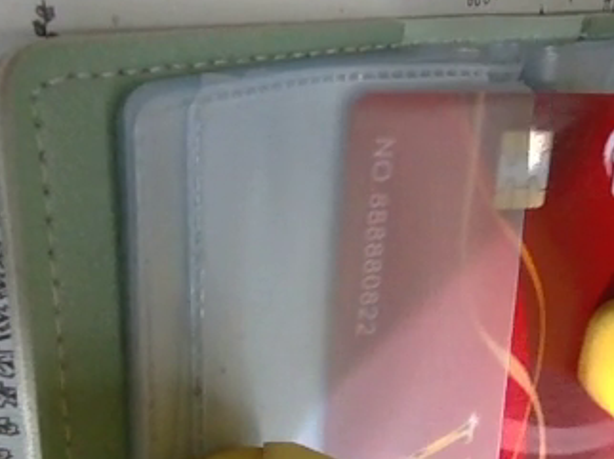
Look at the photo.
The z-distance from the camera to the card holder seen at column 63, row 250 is 0.07 m.
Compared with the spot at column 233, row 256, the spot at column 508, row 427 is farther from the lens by 0.04 m.
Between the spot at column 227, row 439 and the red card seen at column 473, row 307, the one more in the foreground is the spot at column 227, row 439.
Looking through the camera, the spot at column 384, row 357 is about 0.11 m away.
